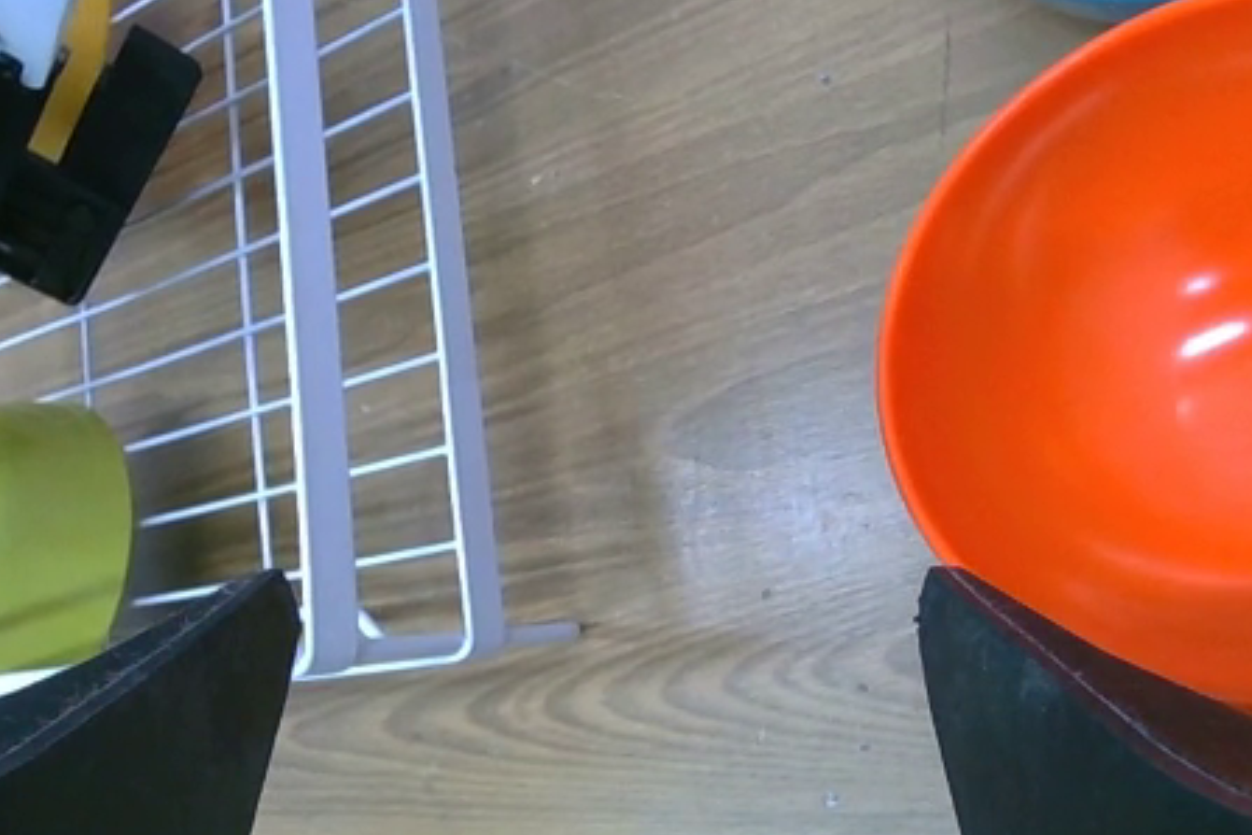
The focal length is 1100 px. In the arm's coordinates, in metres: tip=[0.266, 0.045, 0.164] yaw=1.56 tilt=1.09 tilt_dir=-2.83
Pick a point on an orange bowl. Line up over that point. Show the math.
Orange bowl: at (1208, 332)
Going straight down, the gripper lands at: (929, 593)
Offset right in the image ≈ 0.071 m
Offset up in the image ≈ 0.046 m
Image right, in the arm's axes = (cos(yaw), sin(yaw)) = (cos(1.56), sin(1.56)) = (0.011, 1.000)
Image up, in the arm's axes = (-sin(yaw), cos(yaw)) = (-1.000, 0.011)
Move = offset right * image right + offset up * image up = 0.071 * (0.011, 1.000) + 0.046 * (-1.000, 0.011) = (-0.045, 0.072) m
New position = tip + move = (0.266, 0.045) + (-0.045, 0.072) = (0.221, 0.117) m
Distance to move = sqrt((-0.045)^2 + 0.072^2) = 0.085 m
Lined up already (within 0.02 m)? 0.085 >= 0.02, so no
